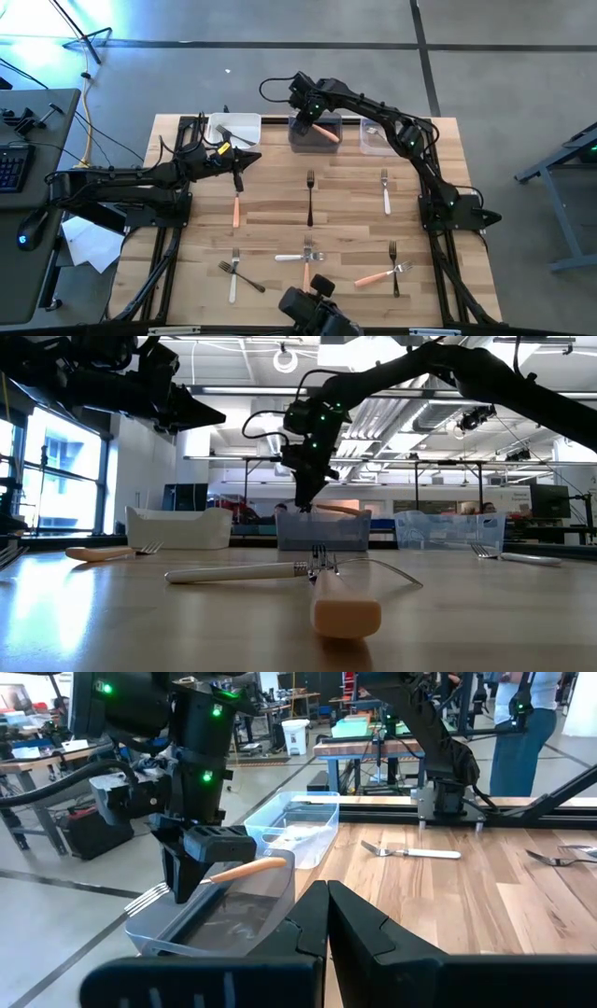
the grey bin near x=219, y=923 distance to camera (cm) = 43
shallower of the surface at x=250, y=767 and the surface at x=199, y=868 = surface at x=199, y=868
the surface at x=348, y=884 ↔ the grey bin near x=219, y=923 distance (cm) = 20
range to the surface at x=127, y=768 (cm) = 25
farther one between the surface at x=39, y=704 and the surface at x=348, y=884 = surface at x=39, y=704
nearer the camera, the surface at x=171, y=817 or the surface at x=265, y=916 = surface at x=171, y=817
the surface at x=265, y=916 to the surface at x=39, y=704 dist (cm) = 494
